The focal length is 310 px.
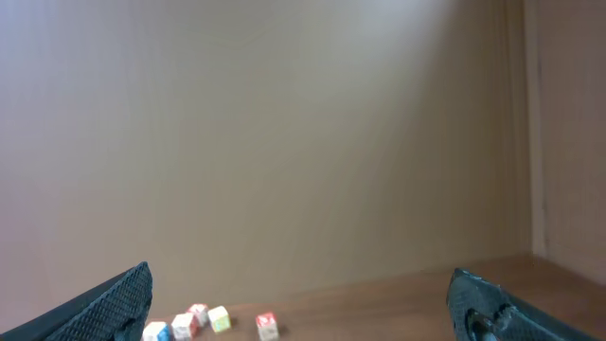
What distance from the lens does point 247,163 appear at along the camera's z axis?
61.3 cm

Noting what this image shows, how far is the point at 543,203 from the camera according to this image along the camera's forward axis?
635 millimetres

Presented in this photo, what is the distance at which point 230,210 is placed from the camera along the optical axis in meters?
0.624

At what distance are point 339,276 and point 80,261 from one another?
53.2cm

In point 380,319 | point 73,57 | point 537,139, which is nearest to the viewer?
point 380,319

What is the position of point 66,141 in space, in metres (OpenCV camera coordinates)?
(-0.447, -0.054, 0.583)

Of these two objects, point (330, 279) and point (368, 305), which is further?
point (330, 279)

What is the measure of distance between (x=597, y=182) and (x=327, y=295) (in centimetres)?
52.2

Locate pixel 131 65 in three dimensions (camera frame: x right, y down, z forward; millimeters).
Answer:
(-317, -195, 573)

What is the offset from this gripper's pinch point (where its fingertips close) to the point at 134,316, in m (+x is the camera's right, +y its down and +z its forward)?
(-0.046, 0.006, -0.009)

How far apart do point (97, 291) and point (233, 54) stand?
571 millimetres

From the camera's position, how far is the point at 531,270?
608mm

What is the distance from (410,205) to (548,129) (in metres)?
0.302

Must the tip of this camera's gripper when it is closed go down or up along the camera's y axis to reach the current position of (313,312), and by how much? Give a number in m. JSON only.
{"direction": "down", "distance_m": 0.233}

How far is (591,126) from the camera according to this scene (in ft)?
1.694

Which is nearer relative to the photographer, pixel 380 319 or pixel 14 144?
pixel 380 319

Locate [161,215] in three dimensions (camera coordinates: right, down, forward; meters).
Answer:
(-0.279, 0.092, 0.616)

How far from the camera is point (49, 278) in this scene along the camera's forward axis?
0.617 m

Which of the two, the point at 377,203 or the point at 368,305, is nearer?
the point at 368,305

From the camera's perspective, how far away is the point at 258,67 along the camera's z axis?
1.932ft

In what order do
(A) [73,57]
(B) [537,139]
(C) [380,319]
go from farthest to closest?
(B) [537,139] > (A) [73,57] > (C) [380,319]

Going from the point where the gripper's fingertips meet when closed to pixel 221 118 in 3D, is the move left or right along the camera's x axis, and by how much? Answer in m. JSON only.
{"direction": "left", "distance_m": 0.153}

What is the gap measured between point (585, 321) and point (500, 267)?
181mm

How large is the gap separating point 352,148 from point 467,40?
0.313 metres

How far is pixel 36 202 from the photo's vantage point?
0.595 m

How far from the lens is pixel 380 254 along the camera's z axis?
659mm

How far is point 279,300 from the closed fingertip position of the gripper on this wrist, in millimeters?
592
